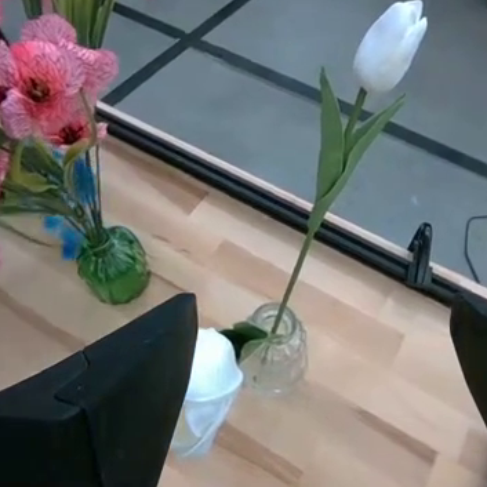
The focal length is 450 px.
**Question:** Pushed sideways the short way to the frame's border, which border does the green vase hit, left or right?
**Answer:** left

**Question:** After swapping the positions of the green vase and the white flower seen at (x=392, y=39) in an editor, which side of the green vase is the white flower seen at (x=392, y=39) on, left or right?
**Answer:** left

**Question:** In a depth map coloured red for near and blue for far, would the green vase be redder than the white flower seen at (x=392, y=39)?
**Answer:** no

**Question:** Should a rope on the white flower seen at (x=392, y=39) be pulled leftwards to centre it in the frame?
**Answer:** yes

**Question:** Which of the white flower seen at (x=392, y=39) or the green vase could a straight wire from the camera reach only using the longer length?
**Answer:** the green vase

